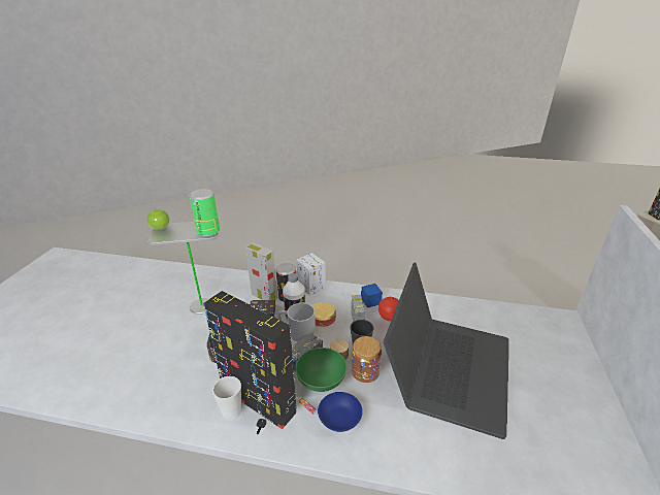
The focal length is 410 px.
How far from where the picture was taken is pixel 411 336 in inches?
42.63

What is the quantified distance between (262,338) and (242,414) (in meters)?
0.29

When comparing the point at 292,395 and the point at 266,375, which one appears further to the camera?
the point at 292,395

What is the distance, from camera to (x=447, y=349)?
1166 mm

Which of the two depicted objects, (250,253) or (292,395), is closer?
(292,395)

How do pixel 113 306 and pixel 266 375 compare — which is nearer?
pixel 266 375

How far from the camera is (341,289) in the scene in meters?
1.42

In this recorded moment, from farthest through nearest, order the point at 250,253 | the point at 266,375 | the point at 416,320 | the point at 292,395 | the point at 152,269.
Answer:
the point at 152,269
the point at 250,253
the point at 416,320
the point at 292,395
the point at 266,375

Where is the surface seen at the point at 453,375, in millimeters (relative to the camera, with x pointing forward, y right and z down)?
(1083, 329, 343)

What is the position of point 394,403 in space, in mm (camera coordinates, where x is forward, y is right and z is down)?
(1026, 163, 395)

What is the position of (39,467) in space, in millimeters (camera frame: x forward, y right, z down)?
(1803, -1291, 979)

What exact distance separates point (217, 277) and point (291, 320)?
1.446 ft

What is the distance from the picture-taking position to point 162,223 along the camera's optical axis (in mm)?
1168

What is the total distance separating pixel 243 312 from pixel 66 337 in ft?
2.34

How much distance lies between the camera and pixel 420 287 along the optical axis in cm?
119.9

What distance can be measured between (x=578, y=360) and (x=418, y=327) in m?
0.46

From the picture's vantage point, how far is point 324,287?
1.42 metres

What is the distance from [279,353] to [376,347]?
305mm

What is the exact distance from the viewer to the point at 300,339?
47.31 inches

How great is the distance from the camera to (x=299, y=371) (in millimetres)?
1078

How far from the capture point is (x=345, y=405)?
1012 mm

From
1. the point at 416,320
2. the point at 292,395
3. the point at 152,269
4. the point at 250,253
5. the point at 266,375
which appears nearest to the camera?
the point at 266,375

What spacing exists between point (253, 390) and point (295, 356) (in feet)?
0.58
